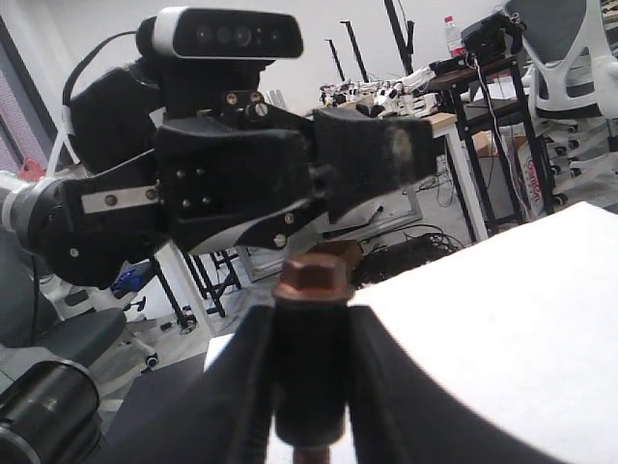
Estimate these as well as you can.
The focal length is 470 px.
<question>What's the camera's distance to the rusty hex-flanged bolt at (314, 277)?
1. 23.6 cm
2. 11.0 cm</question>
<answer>2. 11.0 cm</answer>
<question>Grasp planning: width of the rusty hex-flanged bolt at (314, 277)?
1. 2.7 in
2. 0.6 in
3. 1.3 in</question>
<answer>2. 0.6 in</answer>
